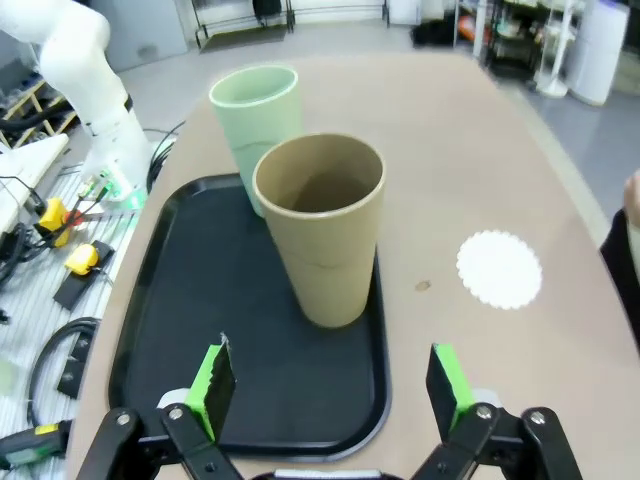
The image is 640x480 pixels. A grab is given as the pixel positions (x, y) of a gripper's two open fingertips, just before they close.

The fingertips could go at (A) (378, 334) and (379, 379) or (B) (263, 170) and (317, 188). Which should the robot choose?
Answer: B

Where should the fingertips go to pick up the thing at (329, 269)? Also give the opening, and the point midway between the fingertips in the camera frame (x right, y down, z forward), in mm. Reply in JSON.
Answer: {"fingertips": [[250, 214], [379, 241]], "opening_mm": 90, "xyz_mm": [-6, -17, 235]}

